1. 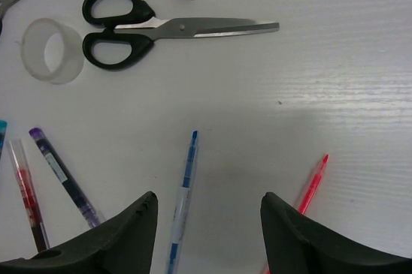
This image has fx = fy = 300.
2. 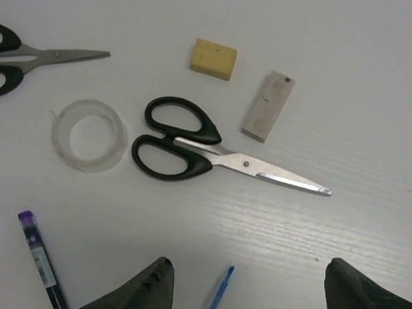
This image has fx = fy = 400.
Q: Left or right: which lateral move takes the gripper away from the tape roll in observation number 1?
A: right
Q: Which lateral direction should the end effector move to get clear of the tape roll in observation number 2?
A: right
